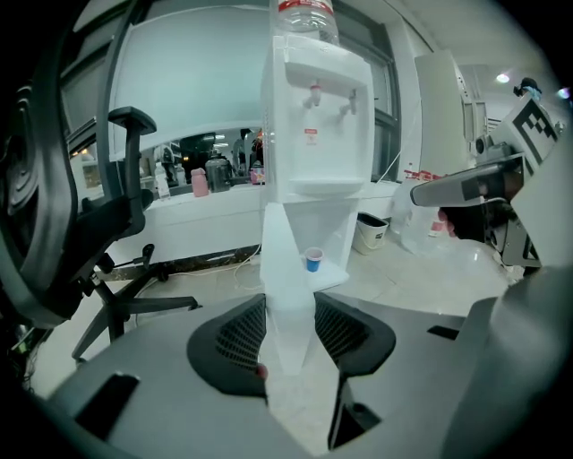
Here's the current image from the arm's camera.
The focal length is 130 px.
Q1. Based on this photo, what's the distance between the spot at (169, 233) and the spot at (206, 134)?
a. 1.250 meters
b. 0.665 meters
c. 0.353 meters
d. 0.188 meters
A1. b. 0.665 meters

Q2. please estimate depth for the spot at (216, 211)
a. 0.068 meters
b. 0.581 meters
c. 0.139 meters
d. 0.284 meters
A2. b. 0.581 meters

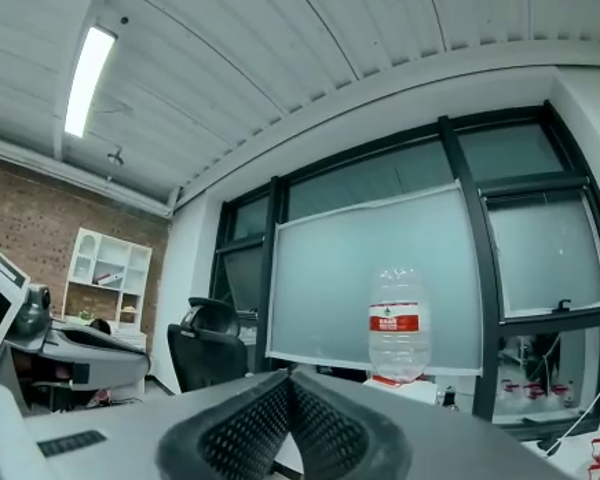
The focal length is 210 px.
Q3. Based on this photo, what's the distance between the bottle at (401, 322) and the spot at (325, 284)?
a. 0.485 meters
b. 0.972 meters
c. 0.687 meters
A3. b. 0.972 meters

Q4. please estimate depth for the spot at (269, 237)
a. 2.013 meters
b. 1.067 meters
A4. a. 2.013 meters

